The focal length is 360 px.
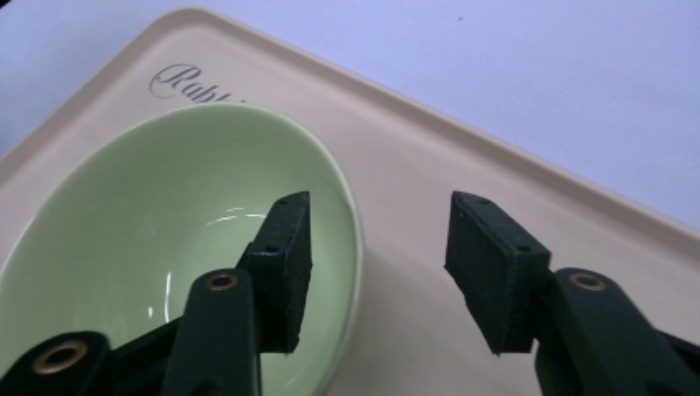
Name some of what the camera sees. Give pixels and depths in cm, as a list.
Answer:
- bowl (157,240): 16.0 cm
- tray (463,174): 16.6 cm

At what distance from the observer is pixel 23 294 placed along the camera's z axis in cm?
10.2

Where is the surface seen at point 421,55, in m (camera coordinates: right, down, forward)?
(0.041, -0.080, 0.202)

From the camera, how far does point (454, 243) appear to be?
0.320ft

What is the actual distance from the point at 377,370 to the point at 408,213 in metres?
0.067

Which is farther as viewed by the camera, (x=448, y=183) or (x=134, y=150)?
(x=448, y=183)

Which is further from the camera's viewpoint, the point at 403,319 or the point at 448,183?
the point at 448,183

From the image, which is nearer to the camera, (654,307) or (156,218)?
(654,307)

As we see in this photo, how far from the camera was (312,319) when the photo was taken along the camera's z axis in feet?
0.481

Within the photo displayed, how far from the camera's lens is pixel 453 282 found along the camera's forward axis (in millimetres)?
147

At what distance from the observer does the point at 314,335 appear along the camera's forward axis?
0.147 metres

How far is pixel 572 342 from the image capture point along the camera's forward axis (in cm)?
5.7

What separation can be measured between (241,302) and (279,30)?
217mm

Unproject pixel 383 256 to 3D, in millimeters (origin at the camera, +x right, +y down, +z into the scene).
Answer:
(15, 26, 158)

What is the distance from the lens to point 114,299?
0.461ft

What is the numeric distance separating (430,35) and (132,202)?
176 millimetres

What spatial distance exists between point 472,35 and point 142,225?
0.194m

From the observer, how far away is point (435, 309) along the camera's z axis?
0.473ft
